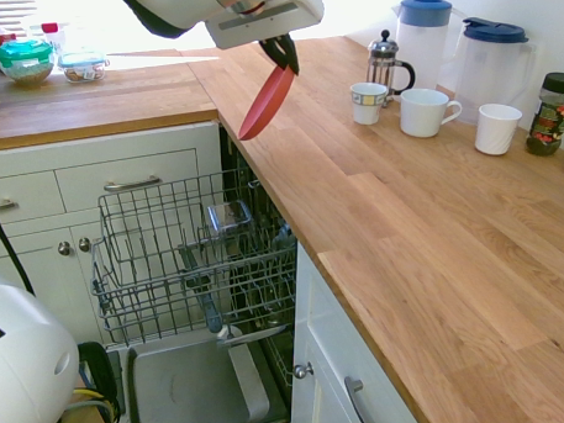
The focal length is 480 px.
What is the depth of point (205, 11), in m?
0.617
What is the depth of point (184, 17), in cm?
61.6
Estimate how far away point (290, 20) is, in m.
0.748
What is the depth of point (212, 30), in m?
0.797
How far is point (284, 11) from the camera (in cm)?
73.7
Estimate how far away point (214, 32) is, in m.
0.801
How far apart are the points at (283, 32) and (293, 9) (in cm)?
5.0
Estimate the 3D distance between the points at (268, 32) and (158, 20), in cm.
22.1
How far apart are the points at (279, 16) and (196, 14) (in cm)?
17.6
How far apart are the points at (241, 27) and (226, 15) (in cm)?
3.1
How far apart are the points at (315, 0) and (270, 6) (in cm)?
6.9
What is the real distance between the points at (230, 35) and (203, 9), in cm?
19.2
